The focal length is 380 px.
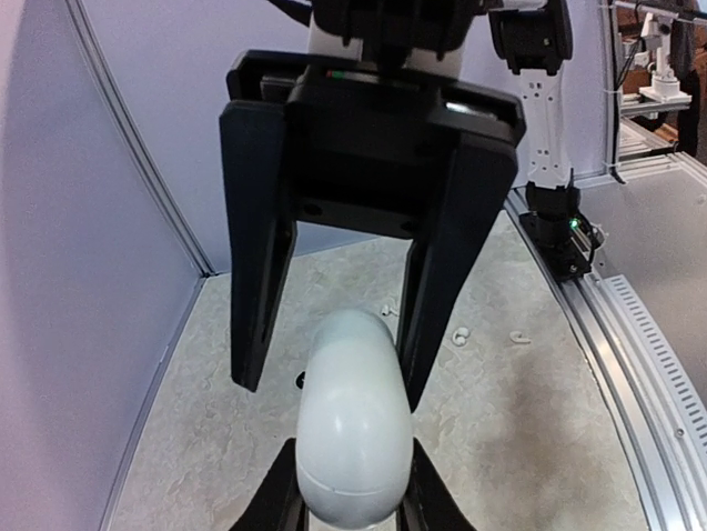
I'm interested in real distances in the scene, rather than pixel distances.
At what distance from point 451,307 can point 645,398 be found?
443mm

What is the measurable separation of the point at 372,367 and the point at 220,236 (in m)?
0.865

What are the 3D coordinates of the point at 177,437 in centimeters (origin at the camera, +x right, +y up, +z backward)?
(-28.2, -27.5, -51.8)

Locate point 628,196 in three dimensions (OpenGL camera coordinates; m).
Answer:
(0.587, 0.146, -0.650)

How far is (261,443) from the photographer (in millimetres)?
477

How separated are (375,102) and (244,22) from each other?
2.192 ft

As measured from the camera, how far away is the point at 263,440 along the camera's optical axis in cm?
48.1

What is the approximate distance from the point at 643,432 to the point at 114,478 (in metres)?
0.774

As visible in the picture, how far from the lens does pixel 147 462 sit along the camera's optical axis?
1.599ft

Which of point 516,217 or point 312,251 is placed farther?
point 312,251

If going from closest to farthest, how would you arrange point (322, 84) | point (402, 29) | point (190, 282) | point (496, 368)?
point (402, 29) → point (322, 84) → point (496, 368) → point (190, 282)

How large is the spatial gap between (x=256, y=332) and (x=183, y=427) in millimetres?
550

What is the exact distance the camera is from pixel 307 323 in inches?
25.58

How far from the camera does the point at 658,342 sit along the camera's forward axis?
39.7 cm

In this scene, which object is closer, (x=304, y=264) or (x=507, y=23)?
(x=507, y=23)

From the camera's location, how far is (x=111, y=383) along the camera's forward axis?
1.803 ft

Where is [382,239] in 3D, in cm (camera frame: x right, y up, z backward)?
(6.0, 5.4, -78.6)

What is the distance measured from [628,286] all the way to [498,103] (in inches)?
21.51

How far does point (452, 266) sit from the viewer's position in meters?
0.099

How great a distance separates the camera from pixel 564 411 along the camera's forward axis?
1.266 ft

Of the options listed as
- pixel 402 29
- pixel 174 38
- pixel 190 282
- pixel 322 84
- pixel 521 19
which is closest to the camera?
pixel 402 29

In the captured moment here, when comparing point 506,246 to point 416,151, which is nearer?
point 416,151

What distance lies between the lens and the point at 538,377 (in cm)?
43.5
